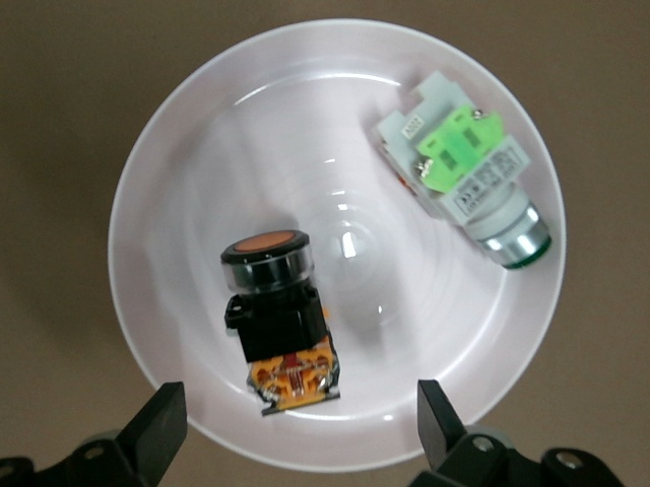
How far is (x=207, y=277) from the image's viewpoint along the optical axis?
16.7 cm

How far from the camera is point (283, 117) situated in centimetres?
15.7

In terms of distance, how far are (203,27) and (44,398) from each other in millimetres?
172

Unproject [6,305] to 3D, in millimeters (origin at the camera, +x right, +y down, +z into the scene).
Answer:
(-134, 25, 163)

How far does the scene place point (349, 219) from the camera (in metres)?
0.17

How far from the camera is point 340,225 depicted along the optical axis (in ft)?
0.55

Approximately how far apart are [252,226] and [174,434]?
8.3 centimetres

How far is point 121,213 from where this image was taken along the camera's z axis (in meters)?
0.15

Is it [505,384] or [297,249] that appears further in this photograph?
[505,384]

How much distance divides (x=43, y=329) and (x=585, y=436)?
0.27 m

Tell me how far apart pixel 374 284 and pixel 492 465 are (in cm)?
8.9

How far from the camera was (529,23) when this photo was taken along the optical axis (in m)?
0.17

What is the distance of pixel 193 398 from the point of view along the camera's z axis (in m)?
0.17

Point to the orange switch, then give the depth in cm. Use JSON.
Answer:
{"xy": [276, 309], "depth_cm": 14.6}

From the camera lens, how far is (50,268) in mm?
162

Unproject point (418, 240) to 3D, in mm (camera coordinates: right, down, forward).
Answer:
(40, -2, 173)

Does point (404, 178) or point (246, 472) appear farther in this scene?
point (246, 472)

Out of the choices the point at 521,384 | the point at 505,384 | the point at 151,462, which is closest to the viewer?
the point at 151,462
